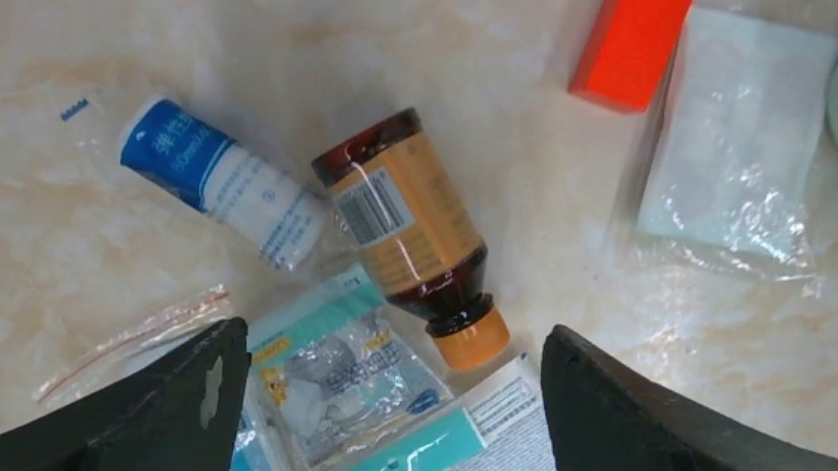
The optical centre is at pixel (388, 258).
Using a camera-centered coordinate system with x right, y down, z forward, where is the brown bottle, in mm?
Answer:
-1, -29, 226
